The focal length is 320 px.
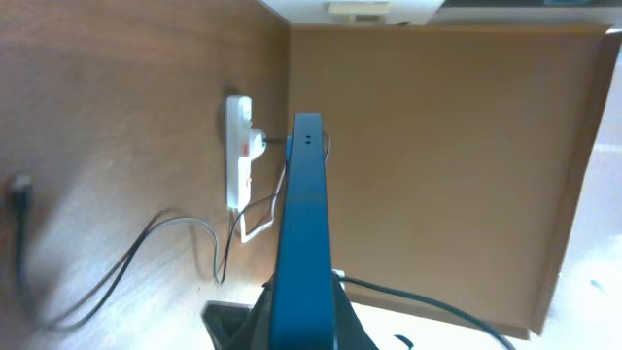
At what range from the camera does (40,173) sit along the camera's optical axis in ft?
0.811

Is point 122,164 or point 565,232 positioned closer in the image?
point 122,164

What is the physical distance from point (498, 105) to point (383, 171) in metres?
0.344

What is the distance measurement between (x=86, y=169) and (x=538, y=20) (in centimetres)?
95.9

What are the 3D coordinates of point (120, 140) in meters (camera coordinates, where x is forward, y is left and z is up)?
(0.323, 0.197, 0.036)

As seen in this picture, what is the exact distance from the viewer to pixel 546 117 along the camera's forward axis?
0.804 m

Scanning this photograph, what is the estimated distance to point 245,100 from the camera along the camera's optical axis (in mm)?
568

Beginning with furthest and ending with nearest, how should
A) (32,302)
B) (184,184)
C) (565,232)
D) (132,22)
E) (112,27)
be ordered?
1. (565,232)
2. (184,184)
3. (132,22)
4. (112,27)
5. (32,302)

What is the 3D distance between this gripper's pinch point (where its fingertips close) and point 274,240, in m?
0.868

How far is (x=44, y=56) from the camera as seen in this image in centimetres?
24.2

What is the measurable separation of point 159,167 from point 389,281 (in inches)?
32.33

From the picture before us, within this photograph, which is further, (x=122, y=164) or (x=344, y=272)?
(x=344, y=272)

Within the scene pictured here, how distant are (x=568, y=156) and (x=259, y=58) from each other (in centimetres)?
81.7

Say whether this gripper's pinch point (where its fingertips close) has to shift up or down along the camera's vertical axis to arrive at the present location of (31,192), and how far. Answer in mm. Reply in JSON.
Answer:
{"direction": "up", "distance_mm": 21}

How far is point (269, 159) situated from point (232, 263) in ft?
0.924

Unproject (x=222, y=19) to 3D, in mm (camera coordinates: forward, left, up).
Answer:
(502, 143, 249)

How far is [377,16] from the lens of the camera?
70.3 cm

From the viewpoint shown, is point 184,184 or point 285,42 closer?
point 184,184

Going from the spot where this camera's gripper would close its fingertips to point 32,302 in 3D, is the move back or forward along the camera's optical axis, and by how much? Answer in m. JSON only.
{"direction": "forward", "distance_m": 0.156}

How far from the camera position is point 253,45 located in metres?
0.635

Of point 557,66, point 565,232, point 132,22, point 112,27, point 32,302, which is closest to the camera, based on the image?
point 32,302

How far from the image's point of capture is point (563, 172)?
823mm

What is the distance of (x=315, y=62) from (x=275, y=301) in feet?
2.961

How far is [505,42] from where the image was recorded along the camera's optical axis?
791 millimetres

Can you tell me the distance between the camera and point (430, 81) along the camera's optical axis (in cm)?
84.6

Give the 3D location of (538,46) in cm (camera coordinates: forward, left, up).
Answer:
(77.7, -56.6, 32.2)

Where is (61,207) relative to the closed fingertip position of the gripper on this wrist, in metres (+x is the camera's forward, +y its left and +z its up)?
(0.172, 0.213, 0.006)
